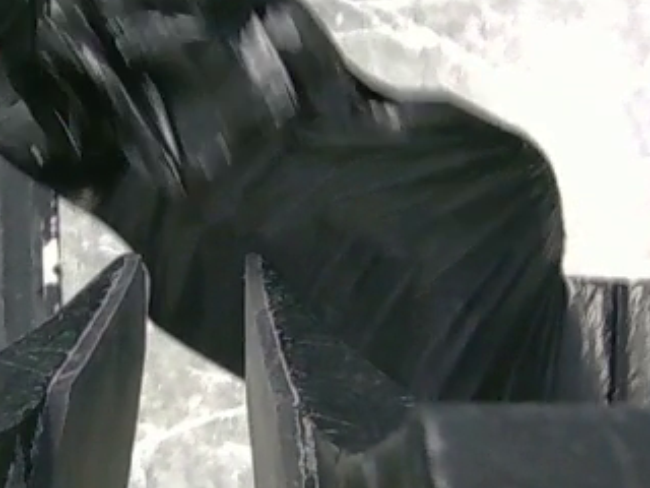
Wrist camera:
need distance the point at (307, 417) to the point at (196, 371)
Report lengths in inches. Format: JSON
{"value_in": 15.9}
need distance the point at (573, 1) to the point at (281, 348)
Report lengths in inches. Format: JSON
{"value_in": 16.3}
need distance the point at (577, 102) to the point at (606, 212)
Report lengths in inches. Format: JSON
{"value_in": 2.5}
